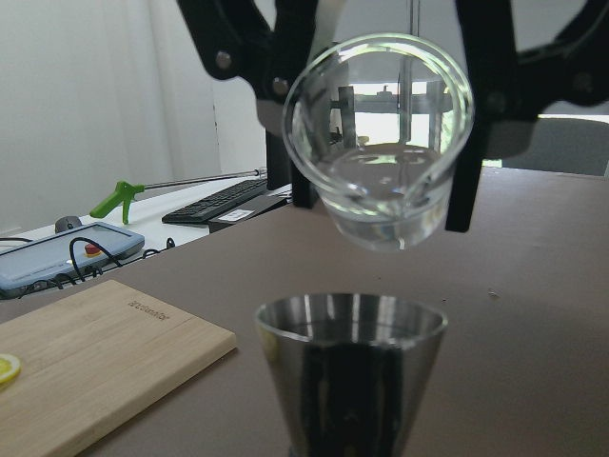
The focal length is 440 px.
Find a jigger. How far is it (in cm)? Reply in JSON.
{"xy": [352, 356], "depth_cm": 8.8}
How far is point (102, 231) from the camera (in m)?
1.077
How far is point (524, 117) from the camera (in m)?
0.135
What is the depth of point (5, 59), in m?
2.141
